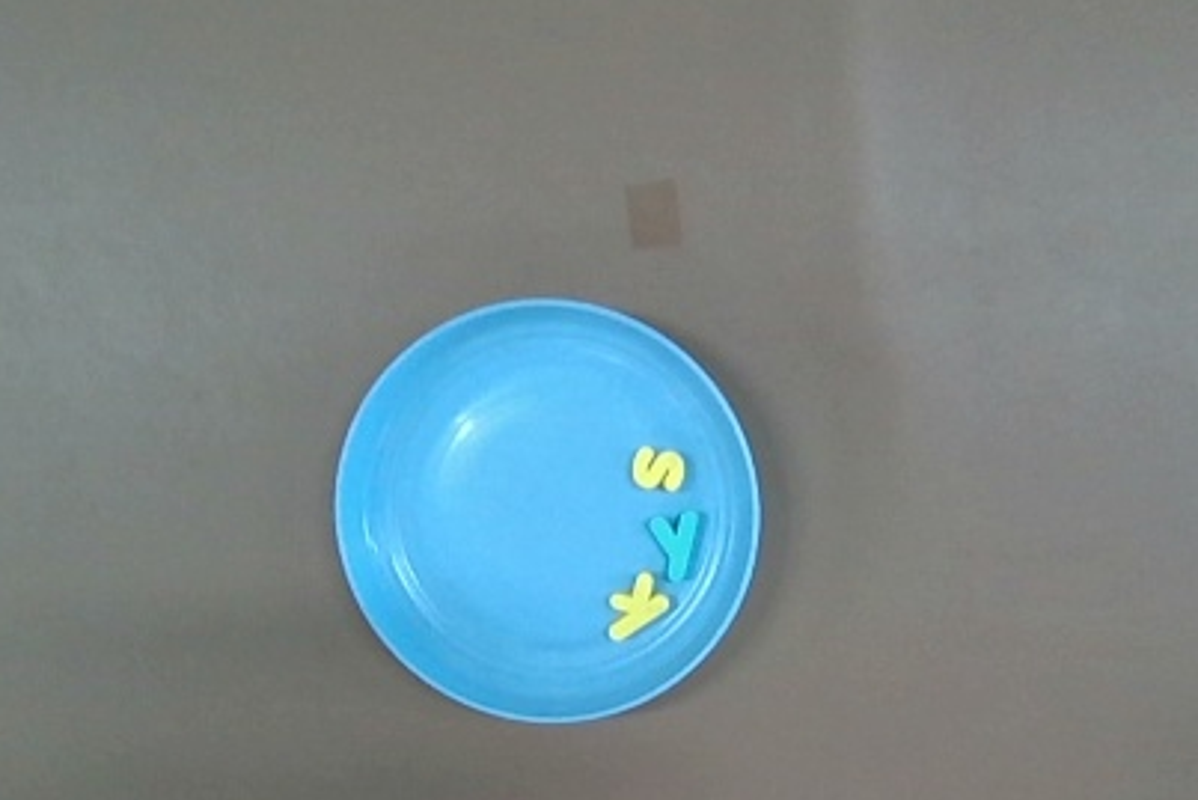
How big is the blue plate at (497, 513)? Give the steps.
Physical size ≈ 19.7 cm
Edges: (337, 511), (759, 511)
Apparent size = 759 - 337 = 422 px
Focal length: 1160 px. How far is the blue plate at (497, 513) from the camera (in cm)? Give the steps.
Distance = focal length * physical size / apparent size = 1160 * 19.7 / 422 = 54.2 cm
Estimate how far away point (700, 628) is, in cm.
55.1
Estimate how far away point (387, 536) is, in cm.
55.0
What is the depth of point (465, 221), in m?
0.544
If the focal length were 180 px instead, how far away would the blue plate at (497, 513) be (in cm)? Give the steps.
Distance = focal length * physical size / apparent size = 180 * 19.7 / 422 = 8.4 cm
